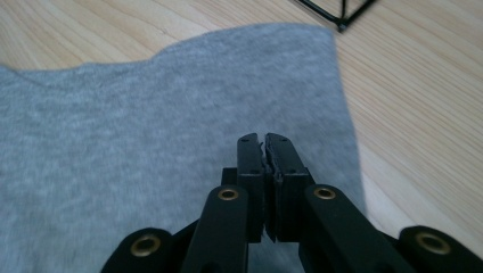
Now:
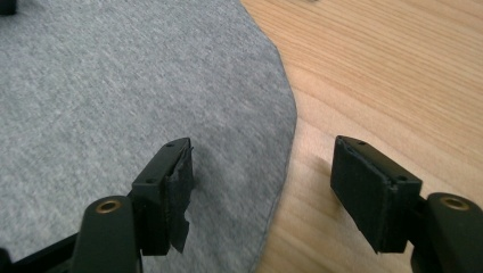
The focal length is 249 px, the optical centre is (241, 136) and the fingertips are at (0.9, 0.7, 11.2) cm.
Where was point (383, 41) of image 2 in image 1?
[403, 88]
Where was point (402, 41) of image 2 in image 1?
[422, 92]
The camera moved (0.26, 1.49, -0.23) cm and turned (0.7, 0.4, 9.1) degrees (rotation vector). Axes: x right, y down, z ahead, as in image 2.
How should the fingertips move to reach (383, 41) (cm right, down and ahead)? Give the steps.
Match in image 1: (403, 88)
Lens distortion: small
Without the rotation = (403, 88) rotated by (-0.7, -0.4, -9.1) degrees = (391, 67)
Disparity in y = 67 - 41 = 26 px
Pixels from centre = 67 - 136 = -69 px
Depth = (focal length * move down - pixels from centre * move ahead) / disparity = (249 * 1.49 - (-69) * (-0.23)) / 26 = (371.01 - 15.87) / 26 = 355.14 / 26 = 13.7 cm
Right of the camera = (x - centre x) * depth / focal length = (383 - 241) * 13.7 / 249 = 7.8 cm
Down from the camera = (y - centre y) * depth / focal length = (41 - 136) * 13.7 / 249 = -5.2 cm
From the fingertips = (right, down, depth) - fingertips = (7.8, -5.2, 13.7) - (0.9, 0.7, 11.2) = (6.9, -5.9, 2.5) cm
Would closing now pinch that exact spot? no
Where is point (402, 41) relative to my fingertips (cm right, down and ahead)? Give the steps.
Match in image 1: (422, 92)
Lens distortion: small
Without the rotation = (422, 92) rotated by (-0.7, -0.4, -9.1) degrees = (410, 68)
Disparity in y = 68 - 41 = 27 px
Pixels from centre = 68 - 136 = -68 px
Depth = (focal length * move down - pixels from centre * move ahead) / disparity = (249 * 1.49 - (-68) * (-0.23)) / 27 = (371.01 - 15.64) / 27 = 355.37 / 27 = 13.2 cm
Right of the camera: about 8.7 cm
Down from the camera: about -5.1 cm
From the fingertips = (right, down, depth) - fingertips = (8.7, -5.1, 13.2) - (0.9, 0.7, 11.2) = (7.8, -5.8, 2.0) cm
Would closing now pinch that exact spot? no
